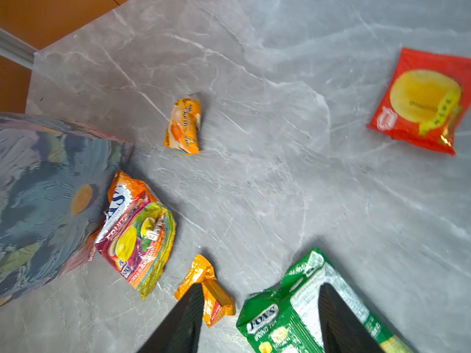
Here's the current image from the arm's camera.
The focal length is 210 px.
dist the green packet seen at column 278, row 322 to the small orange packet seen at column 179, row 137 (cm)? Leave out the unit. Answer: 26.1
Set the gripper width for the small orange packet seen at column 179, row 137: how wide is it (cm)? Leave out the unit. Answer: 4.6
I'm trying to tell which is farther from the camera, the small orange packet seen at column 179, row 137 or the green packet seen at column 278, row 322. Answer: small orange packet
